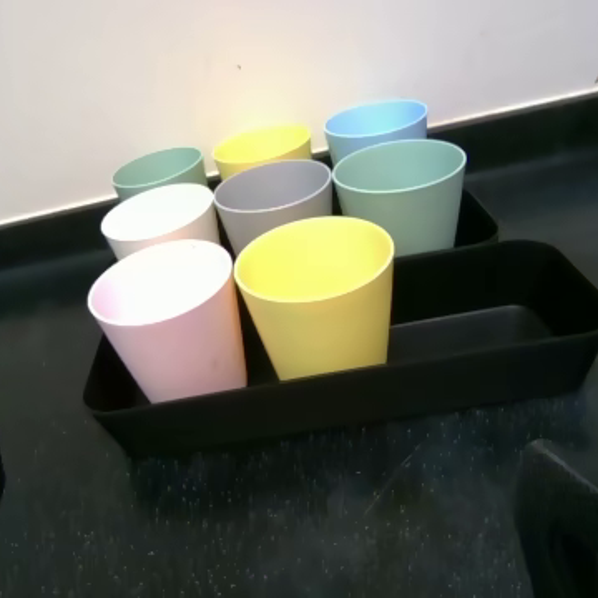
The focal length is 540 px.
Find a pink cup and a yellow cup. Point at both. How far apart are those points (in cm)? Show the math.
Pink cup: at (161, 296), depth ≈ 30.3 cm
Yellow cup: at (313, 268), depth ≈ 30.0 cm
Difference across the image ≈ 8.6 cm
Depth difference = 30.3 − 30.0 = 0.3 cm
Total distance = √(difference across the image² + depth difference²) = √(8.6² + 0.3²) = 8.6 cm
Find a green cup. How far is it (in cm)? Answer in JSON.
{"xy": [424, 168], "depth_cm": 35.7}
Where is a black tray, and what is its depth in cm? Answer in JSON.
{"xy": [500, 314], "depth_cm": 31.5}
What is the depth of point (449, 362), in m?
0.25
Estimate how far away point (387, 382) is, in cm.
25.3
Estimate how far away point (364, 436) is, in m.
0.27
